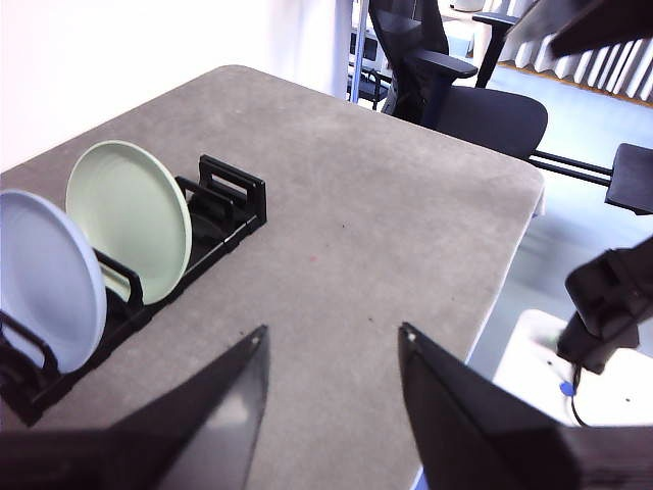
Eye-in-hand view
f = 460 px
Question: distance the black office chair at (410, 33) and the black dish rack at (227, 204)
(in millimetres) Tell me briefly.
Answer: The distance is about 1239 millimeters.

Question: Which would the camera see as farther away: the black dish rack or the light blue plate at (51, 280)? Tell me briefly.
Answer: The black dish rack is the farther one.

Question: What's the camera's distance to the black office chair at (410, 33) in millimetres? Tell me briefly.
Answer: Around 1597 millimeters.

